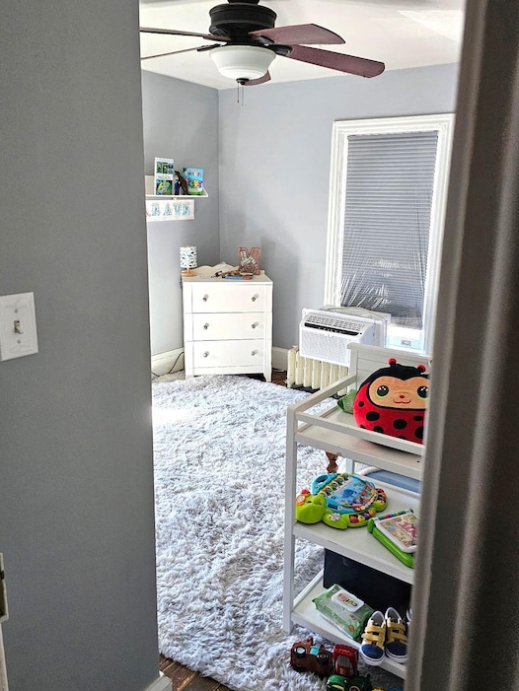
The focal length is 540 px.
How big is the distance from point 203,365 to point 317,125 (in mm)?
2051

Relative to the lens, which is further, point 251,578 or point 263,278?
point 263,278

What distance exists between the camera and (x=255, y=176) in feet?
14.6

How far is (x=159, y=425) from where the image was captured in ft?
11.4

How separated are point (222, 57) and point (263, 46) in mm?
184

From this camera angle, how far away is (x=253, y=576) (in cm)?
215

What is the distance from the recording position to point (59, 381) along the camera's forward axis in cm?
113

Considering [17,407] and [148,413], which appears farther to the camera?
[148,413]

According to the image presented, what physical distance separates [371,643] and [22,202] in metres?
1.51

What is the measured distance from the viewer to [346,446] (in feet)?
5.34

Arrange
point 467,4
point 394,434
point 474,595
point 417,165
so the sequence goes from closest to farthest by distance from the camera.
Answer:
1. point 467,4
2. point 474,595
3. point 394,434
4. point 417,165

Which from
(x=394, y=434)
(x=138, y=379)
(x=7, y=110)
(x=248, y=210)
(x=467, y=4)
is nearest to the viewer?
(x=467, y=4)

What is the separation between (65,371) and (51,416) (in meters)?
0.10

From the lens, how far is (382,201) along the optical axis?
3893 millimetres

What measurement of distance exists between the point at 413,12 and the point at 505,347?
2436 millimetres

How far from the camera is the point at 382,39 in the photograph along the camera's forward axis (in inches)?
114

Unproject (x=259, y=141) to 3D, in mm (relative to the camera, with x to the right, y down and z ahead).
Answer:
(-3, -1674, 4346)

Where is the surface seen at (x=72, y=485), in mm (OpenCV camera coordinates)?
(-410, 307, 1197)

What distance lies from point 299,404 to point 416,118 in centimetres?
273

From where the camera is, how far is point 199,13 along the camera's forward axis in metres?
2.57

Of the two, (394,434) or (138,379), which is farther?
(394,434)

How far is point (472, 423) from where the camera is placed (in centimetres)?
59

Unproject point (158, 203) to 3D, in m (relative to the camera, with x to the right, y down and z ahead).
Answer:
(-0.75, -1.05, 3.95)
